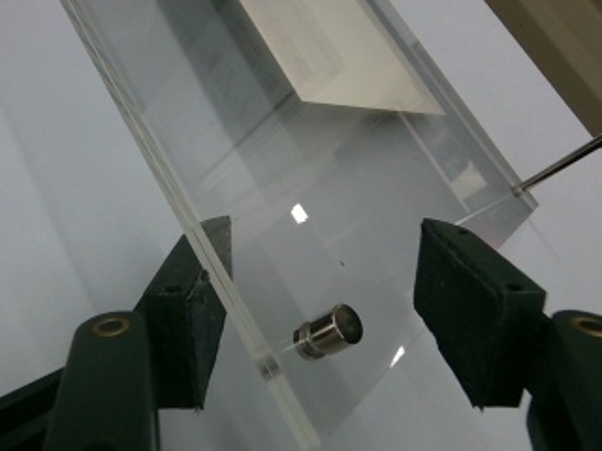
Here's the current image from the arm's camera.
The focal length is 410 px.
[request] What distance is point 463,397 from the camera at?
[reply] Roughly 0.152 m
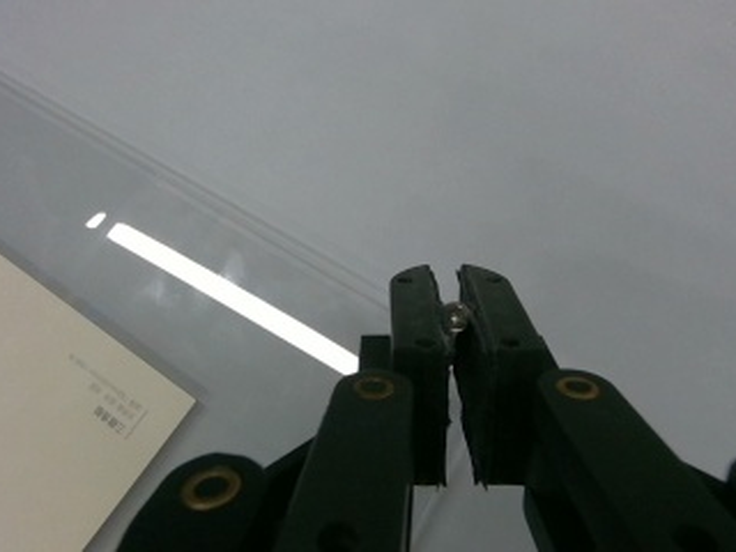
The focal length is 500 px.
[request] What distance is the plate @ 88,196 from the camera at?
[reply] Roughly 0.178 m
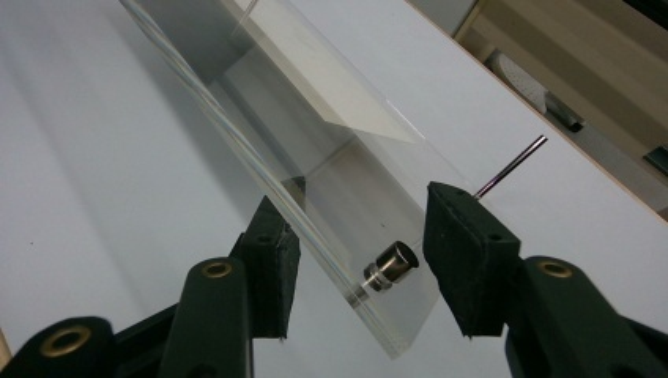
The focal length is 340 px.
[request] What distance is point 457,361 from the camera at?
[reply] Roughly 0.192 m
